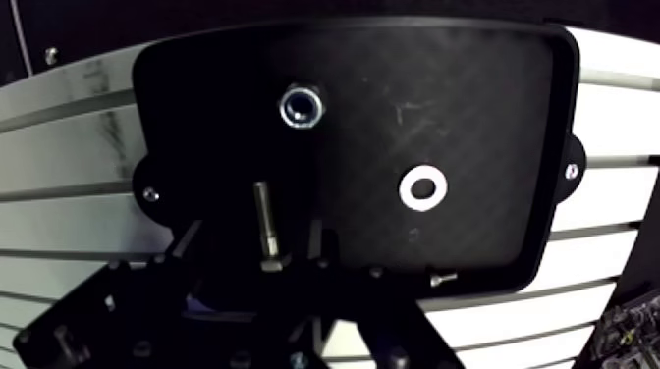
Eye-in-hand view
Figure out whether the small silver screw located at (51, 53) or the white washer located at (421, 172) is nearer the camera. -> the white washer
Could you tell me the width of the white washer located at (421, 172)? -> 2.4 cm
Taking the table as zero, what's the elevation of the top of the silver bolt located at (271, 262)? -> 2.2 cm
